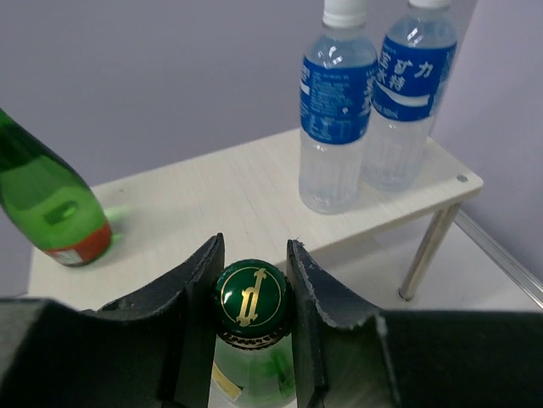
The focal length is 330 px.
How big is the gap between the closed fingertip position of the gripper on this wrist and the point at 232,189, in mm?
260

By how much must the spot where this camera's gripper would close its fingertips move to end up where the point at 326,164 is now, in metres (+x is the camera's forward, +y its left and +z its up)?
(0.173, -0.060, 0.058)

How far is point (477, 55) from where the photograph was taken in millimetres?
686

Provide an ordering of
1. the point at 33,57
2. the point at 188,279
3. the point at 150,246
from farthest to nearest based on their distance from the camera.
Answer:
the point at 33,57 > the point at 150,246 > the point at 188,279

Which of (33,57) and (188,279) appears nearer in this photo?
(188,279)

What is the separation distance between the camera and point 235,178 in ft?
1.367

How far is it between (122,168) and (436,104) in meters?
0.519

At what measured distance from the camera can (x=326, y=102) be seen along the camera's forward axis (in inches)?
10.82

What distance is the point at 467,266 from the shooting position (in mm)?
699

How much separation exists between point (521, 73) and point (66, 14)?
0.759m

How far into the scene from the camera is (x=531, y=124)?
629mm

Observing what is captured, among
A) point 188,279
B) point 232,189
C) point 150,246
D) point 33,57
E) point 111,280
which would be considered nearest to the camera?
point 188,279

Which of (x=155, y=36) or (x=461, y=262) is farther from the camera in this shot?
(x=461, y=262)

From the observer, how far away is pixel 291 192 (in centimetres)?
39.4

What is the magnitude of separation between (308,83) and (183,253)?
204mm

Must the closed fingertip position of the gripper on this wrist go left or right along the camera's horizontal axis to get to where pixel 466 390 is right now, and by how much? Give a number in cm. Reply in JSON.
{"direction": "right", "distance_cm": 2.3}

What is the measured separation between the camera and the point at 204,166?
43.5 centimetres

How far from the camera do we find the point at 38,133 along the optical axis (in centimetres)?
51.1

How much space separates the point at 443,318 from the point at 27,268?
83.0cm

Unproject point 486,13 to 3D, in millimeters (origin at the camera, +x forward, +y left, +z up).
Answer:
(640, -422, 376)

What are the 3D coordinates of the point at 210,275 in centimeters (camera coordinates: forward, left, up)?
(9.8, 1.8, -2.1)

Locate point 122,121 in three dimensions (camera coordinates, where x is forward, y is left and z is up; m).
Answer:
(0.550, 0.246, 0.140)

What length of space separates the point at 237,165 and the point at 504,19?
0.592 m

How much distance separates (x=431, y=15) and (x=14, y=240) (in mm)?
740

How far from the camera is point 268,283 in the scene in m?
0.093

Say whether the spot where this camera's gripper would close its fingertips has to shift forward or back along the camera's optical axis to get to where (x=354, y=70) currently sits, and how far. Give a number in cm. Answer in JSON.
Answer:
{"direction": "forward", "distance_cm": 10.7}

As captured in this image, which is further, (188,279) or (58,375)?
(188,279)
